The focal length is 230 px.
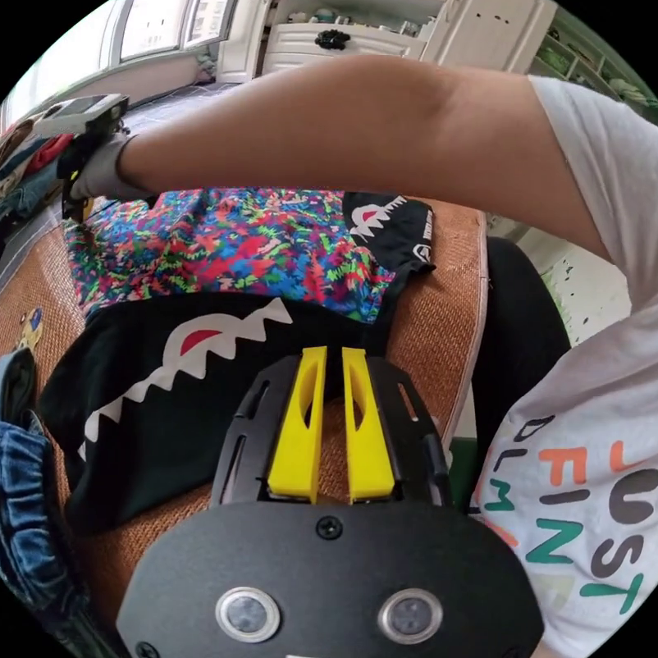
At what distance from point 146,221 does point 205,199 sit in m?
0.134

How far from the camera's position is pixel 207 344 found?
0.259 metres

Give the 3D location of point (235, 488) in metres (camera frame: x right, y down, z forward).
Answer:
(-0.029, 0.048, 0.056)

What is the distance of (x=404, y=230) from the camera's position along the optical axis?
47.3 centimetres

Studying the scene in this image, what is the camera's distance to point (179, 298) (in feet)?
0.925

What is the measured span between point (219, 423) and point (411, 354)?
255mm

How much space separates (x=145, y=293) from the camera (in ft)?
0.884

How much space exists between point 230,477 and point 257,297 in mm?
269

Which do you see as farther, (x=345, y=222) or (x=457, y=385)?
(x=345, y=222)

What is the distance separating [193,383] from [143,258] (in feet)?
0.807

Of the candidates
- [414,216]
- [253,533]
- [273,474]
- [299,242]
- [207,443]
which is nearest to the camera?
[253,533]

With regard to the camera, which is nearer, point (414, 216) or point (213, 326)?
point (213, 326)

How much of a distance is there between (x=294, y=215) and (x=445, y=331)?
35.2 cm

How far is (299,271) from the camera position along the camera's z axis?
13.41 inches

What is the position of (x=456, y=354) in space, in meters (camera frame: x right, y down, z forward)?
(0.188, 0.034, 0.308)

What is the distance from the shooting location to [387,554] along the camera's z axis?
1.41 inches

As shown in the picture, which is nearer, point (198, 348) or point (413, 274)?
point (198, 348)

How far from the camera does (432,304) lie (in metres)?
0.356

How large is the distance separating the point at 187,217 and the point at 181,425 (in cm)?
37.6

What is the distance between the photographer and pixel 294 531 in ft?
0.136

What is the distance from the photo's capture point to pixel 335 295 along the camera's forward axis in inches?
12.91

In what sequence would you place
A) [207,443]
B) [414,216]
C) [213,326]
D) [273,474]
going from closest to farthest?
[273,474]
[207,443]
[213,326]
[414,216]

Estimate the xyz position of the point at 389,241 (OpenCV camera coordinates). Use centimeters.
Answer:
(11.9, -17.6, 43.8)
